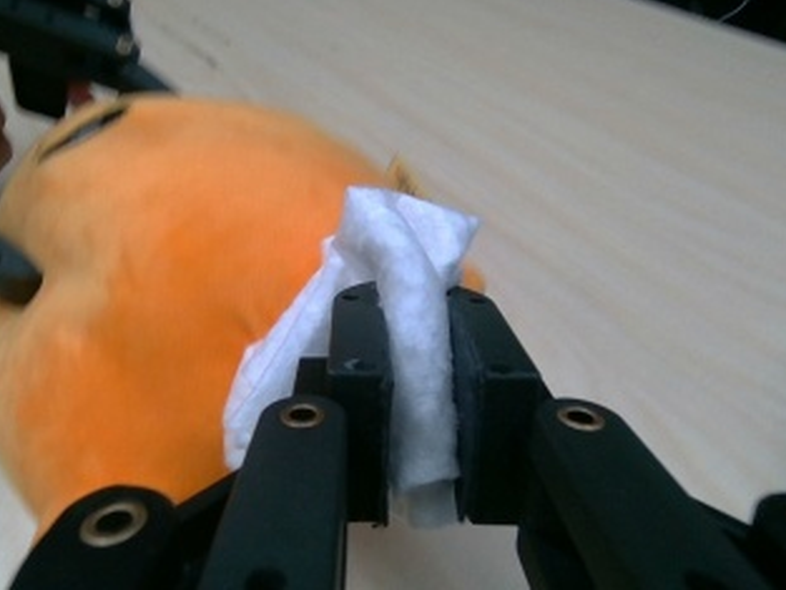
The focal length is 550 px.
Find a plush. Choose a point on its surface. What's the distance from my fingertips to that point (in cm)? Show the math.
Where the fingertips would meet: at (396, 320), depth ~ 11.2 cm
Plush: at (172, 204), depth ~ 13.3 cm
Forward = object depth - fingertip depth = 13.3 - 11.2 = 2.1 cm
Right of the fingertips ~ -5.3 cm
Down from the fingertips ~ -2.7 cm
Straight-line distance = sqrt(forward**2 + right**2 + down**2) = sqrt(2.1**2 + (-5.3)**2 + (-2.7)**2) = 6.3 cm
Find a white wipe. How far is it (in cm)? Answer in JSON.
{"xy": [400, 242], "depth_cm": 9.9}
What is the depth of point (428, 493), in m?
0.082
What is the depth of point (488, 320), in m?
0.087
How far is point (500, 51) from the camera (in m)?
0.382
